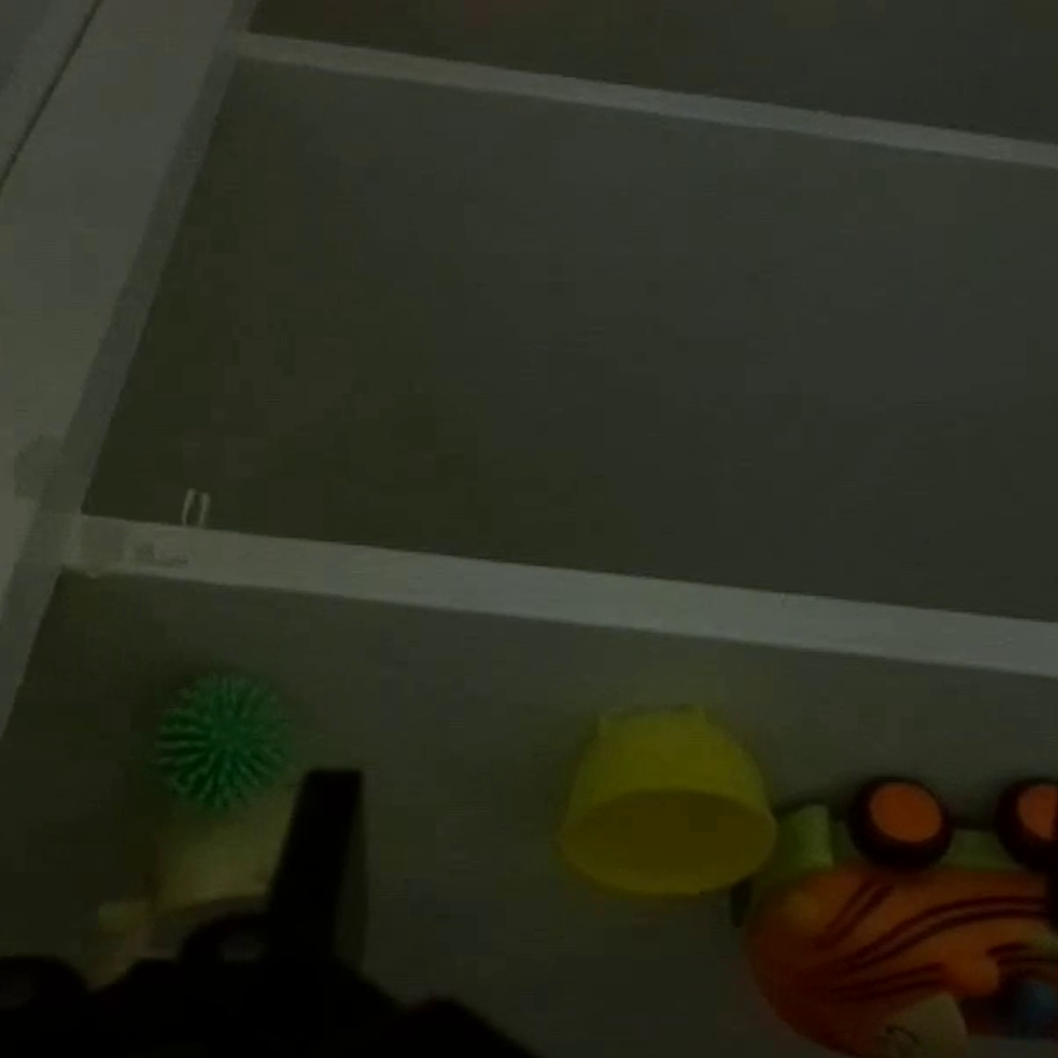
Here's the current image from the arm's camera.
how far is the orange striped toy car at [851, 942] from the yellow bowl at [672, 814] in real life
That's roughly 6.9 cm.
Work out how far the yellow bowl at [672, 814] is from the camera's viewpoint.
Depth: 34.8 cm.
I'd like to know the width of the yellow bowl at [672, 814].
Somewhere near 5.5 cm.
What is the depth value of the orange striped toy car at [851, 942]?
Around 36.7 cm.
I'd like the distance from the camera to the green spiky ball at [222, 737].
Close to 34.9 cm.
